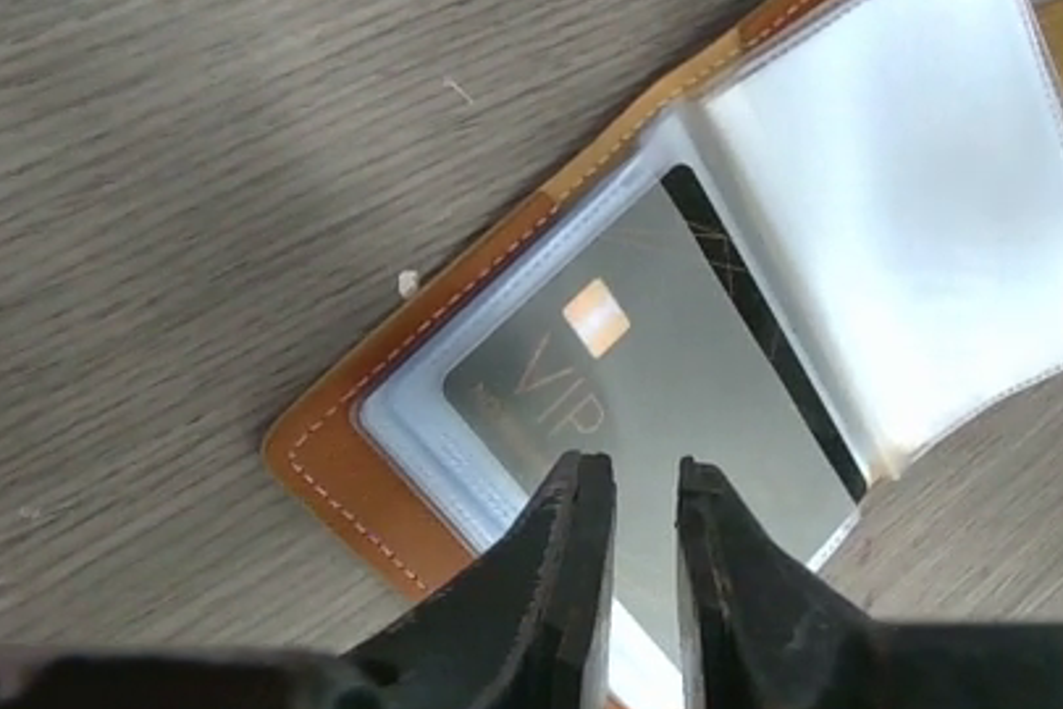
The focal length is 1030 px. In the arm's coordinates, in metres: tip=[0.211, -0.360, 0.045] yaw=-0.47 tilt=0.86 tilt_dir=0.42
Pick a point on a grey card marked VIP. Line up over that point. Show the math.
Grey card marked VIP: pixel (657, 337)
Spot straight below the gripper: (569, 445)
Error right in the image ≈ 0.017 m
Error up in the image ≈ 0.015 m
Image right, in the arm's axes = (cos(yaw), sin(yaw)) = (cos(-0.47), sin(-0.47)) = (0.892, -0.453)
Image up, in the arm's axes = (-sin(yaw), cos(yaw)) = (0.453, 0.892)
Move = error right * image right + error up * image up = 0.017 * (0.892, -0.453) + 0.015 * (0.453, 0.892) = (0.022, 0.006) m
Goal = tip + move = (0.211, -0.360) + (0.022, 0.006) = (0.233, -0.354) m
Distance to move = sqrt(0.022^2 + 0.006^2) = 0.023 m
Lined up before moving (within 0.02 m)? 0.023 >= 0.02, so no
